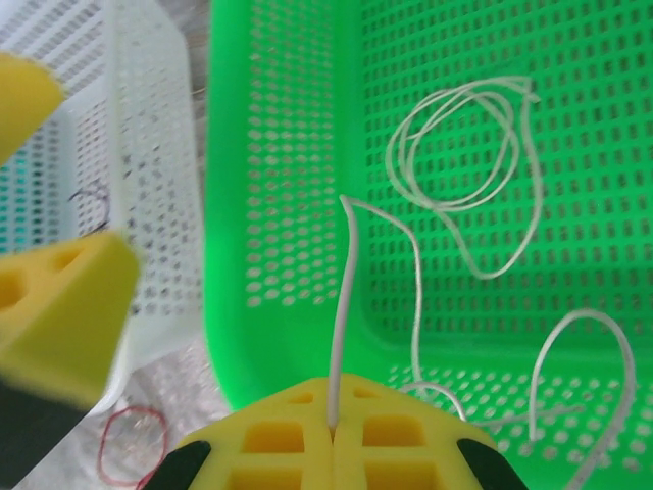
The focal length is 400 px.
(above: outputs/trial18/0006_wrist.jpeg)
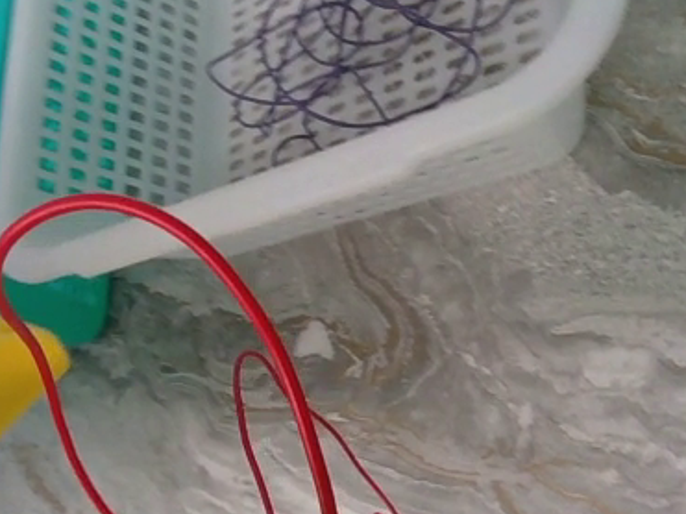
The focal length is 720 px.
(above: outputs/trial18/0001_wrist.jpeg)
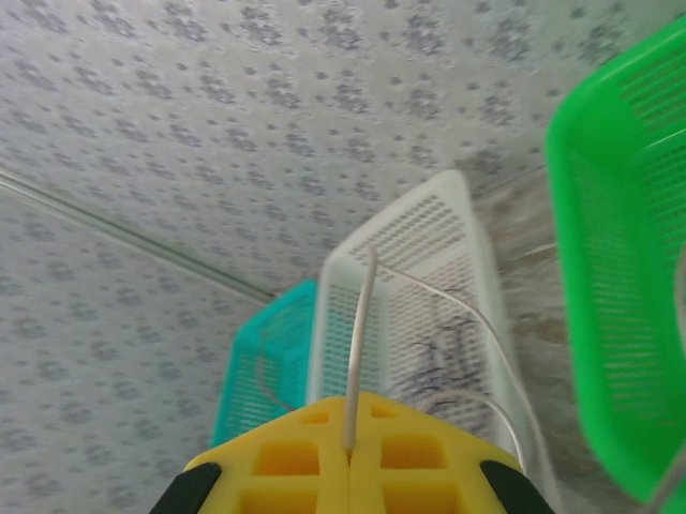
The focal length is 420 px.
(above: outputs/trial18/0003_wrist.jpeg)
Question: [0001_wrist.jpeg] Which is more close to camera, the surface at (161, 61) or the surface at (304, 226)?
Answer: The surface at (304, 226)

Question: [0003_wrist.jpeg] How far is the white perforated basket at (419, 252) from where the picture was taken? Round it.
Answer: 23 inches

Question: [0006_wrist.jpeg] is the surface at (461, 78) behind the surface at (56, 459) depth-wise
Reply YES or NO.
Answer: NO

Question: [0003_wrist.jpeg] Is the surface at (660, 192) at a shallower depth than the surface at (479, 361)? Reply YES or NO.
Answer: YES

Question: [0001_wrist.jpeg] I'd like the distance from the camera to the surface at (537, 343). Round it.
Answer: 11 inches

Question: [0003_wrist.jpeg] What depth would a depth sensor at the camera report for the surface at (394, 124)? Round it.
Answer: 21 inches

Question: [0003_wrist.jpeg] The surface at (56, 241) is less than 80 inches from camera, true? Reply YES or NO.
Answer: YES

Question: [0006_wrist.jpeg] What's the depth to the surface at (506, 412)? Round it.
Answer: 7 inches

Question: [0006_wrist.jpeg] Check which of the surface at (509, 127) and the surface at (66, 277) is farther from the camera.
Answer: The surface at (509, 127)

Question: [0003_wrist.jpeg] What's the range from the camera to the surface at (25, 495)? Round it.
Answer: 27 inches

